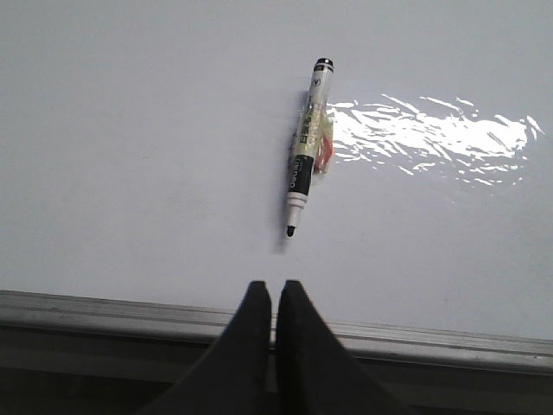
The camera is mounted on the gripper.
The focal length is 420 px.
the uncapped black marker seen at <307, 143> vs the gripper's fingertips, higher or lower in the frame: higher
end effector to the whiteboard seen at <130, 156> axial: 20.9 centimeters
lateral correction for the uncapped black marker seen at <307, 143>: right by 2.4 centimeters
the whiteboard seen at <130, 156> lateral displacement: left by 10.6 centimeters
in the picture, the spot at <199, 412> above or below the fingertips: below
